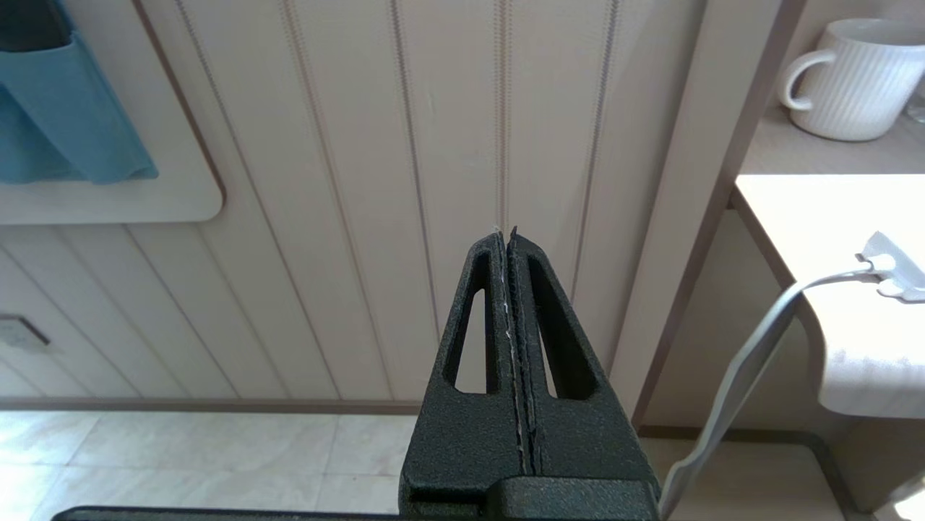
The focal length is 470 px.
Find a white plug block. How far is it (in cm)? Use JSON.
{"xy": [891, 243], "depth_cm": 32.7}
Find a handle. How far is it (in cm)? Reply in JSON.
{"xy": [820, 56], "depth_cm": 44.5}
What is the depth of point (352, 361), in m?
0.933
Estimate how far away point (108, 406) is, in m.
1.106
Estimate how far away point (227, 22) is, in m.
0.524
